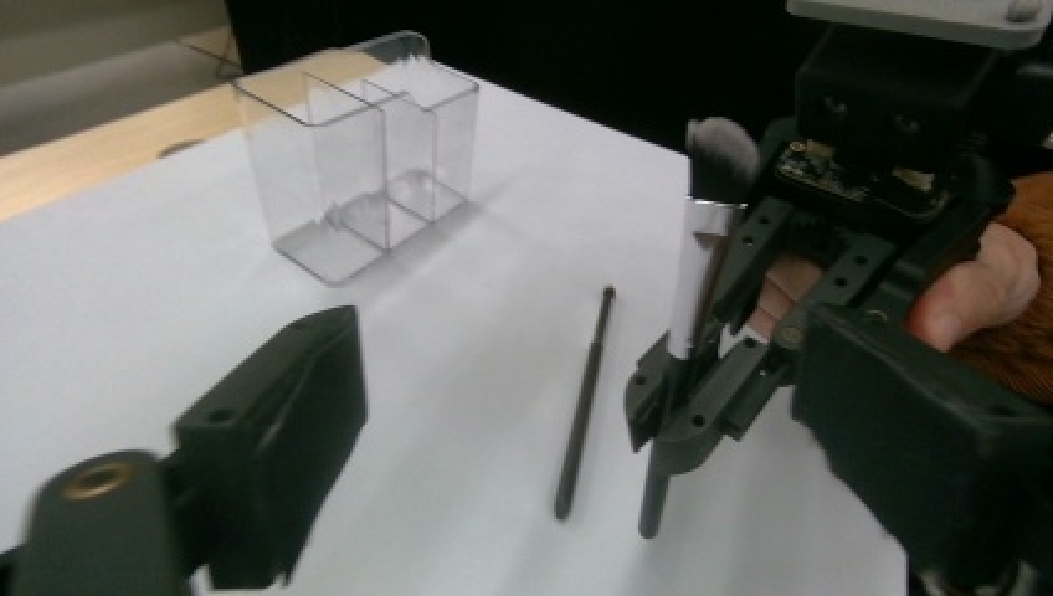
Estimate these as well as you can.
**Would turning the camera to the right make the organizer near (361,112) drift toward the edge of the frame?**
Yes

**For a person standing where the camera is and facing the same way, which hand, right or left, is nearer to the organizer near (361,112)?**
Left

